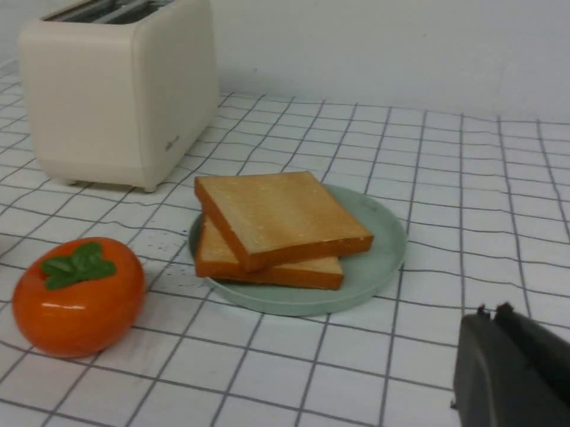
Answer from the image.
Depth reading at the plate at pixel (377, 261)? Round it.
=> 45 centimetres
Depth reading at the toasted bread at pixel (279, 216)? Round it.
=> 43 centimetres
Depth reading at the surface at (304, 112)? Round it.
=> 76 centimetres
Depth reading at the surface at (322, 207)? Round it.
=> 45 centimetres
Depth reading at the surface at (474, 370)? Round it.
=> 9 centimetres
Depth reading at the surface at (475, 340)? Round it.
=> 10 centimetres
